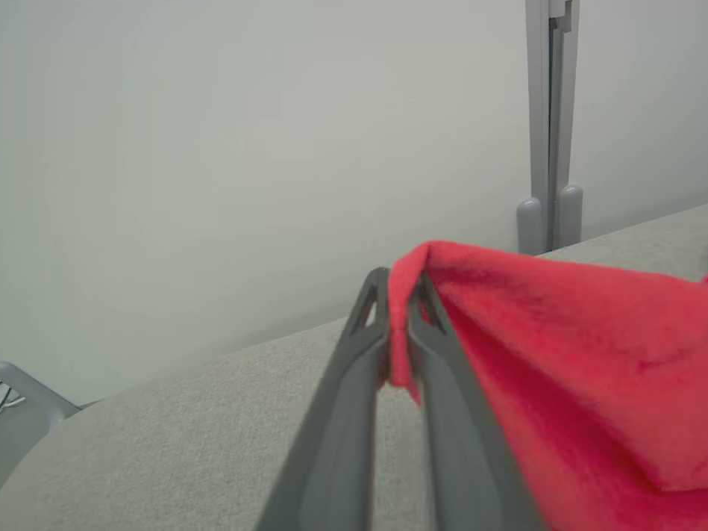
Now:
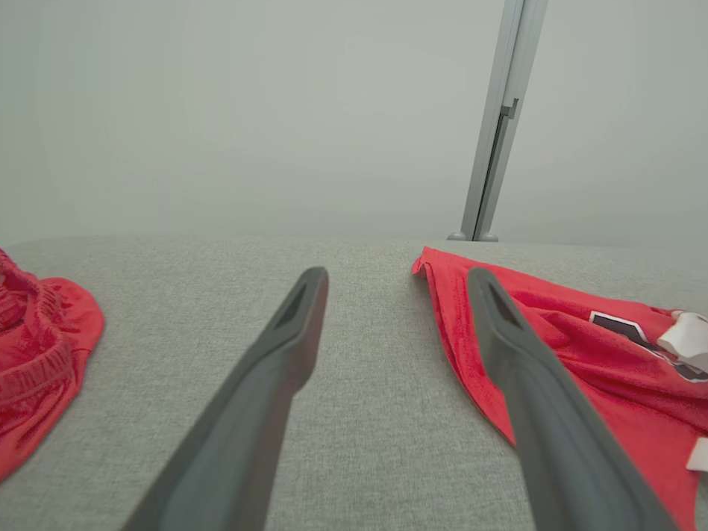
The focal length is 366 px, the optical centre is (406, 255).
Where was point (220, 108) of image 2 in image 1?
[204, 169]
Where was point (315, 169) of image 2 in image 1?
[338, 192]
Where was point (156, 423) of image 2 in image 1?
out of view
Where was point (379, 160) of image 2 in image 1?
[408, 152]
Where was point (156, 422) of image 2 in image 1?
out of view
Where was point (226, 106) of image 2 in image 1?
[209, 164]
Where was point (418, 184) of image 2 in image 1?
[466, 161]
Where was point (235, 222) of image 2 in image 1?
[277, 277]
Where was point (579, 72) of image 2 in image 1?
out of view
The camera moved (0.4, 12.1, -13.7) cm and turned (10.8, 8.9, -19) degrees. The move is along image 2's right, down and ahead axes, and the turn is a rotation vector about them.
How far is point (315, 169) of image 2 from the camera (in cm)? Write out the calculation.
Same point in image 1: (338, 192)
Lens distortion: small
With the camera's turn undone = (338, 192) rotated by (-10.8, -8.9, 19) degrees = (294, 231)
Parallax in y = 231 - 169 = 62 px
Pixels from centre = 231 - 255 = -24 px
Depth = (focal length · move down - pixels from centre · move ahead) / parallax = (366 · 12.1 - (-24) · (-13.7)) / 62 = (4428.6 - 328.8) / 62 = 4099.8 / 62 = 66.1 cm
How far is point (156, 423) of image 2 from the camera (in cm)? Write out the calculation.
Same point in image 1: out of view, so can't triangulate
Estimated depth ≈ 19.3 cm
